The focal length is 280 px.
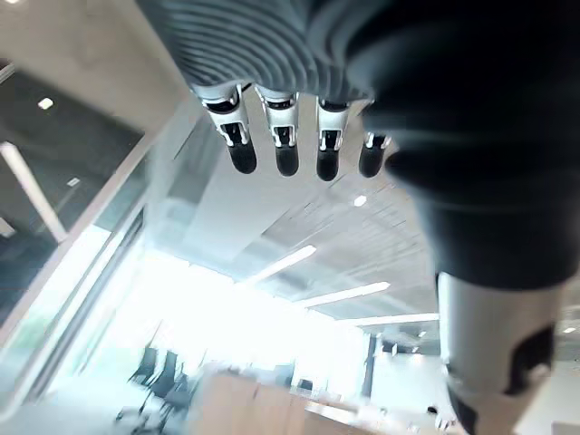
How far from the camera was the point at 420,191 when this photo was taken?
0.063 metres

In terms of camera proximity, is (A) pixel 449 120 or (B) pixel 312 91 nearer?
(A) pixel 449 120

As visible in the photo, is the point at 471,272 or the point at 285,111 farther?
the point at 285,111

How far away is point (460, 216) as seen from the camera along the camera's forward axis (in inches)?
2.44

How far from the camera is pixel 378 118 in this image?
0.204ft

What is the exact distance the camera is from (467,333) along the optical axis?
0.077 m

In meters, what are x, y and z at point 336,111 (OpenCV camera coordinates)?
(0.021, -0.063, 0.145)

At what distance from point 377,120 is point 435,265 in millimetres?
42

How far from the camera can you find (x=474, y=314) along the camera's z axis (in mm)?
73

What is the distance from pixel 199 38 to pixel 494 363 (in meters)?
0.112

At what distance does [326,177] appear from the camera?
0.718 ft

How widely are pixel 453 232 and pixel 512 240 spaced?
11 millimetres

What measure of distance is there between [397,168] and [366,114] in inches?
0.55

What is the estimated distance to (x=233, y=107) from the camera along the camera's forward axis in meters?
0.127

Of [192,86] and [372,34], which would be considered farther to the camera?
[192,86]

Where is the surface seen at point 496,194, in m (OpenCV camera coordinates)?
(0.038, -0.008, 0.055)

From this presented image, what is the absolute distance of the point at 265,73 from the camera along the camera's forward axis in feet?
0.241

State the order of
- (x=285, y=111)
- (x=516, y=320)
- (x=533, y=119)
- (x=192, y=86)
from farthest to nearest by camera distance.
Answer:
(x=285, y=111) → (x=192, y=86) → (x=516, y=320) → (x=533, y=119)

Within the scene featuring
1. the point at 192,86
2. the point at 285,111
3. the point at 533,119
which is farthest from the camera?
the point at 285,111

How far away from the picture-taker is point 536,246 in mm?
60

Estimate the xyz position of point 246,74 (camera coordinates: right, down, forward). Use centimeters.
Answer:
(-1.3, -4.3, 7.7)

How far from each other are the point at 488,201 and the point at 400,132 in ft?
0.073
